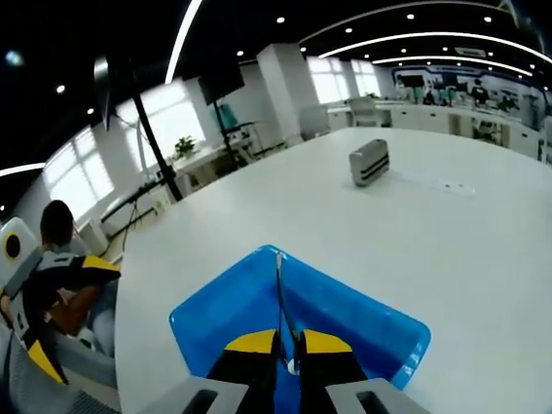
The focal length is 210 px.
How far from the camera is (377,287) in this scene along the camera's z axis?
0.172 m

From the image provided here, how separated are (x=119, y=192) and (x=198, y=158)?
245.4 centimetres

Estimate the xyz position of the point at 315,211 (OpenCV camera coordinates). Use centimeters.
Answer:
(6.6, 0.8, 33.5)

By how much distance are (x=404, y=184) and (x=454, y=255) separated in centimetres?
20.1

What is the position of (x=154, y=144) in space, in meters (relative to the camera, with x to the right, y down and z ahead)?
(-0.524, -0.282, 0.749)

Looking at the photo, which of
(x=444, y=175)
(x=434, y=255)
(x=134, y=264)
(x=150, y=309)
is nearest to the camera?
(x=434, y=255)

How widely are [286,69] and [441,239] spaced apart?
4.232 metres

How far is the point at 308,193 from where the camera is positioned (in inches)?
16.08

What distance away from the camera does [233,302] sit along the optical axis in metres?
0.182

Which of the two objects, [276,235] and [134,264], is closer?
[276,235]

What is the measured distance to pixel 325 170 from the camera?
50.0cm

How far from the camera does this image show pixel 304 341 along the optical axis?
0.080 metres

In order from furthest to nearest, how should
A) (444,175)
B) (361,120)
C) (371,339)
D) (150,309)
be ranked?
(361,120) → (444,175) → (150,309) → (371,339)

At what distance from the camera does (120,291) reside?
0.957 ft

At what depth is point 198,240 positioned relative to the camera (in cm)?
37.1

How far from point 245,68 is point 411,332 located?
5121mm

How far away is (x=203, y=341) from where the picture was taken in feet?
0.498

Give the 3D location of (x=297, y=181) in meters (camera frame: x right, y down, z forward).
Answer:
(0.050, -0.061, 0.485)

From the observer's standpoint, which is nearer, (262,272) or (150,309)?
(262,272)

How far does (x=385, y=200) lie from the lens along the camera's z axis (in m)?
0.306

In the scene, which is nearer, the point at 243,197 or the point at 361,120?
the point at 243,197

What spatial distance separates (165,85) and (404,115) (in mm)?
4193

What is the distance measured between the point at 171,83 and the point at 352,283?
4619 millimetres
